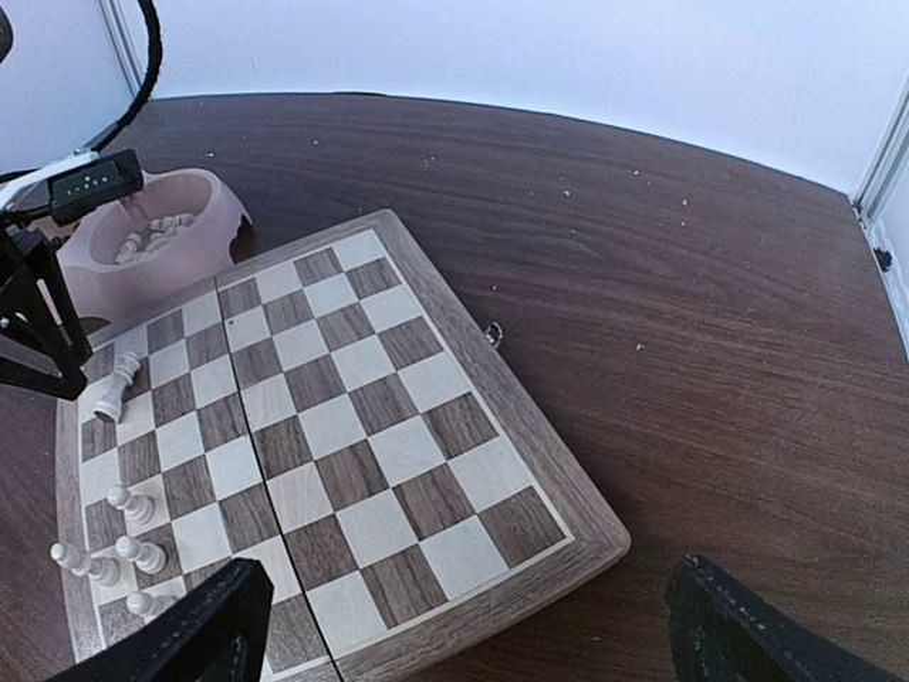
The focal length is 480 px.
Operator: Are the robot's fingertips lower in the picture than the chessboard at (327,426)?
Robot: Yes.
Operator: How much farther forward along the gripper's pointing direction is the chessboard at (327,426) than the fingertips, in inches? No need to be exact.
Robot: 6 in.
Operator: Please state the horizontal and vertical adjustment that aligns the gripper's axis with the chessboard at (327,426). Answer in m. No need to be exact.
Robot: 0.07 m left; 0.05 m down.
